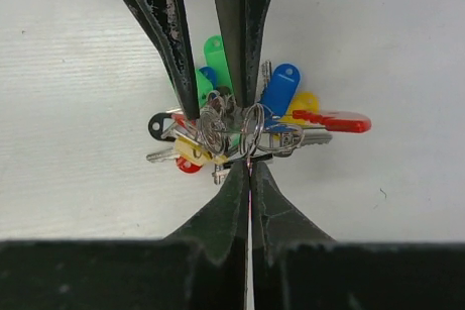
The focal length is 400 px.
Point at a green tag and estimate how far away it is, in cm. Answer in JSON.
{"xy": [214, 49], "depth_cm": 30.9}
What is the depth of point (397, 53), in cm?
33.3
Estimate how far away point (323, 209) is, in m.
0.319
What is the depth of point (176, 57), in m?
0.127
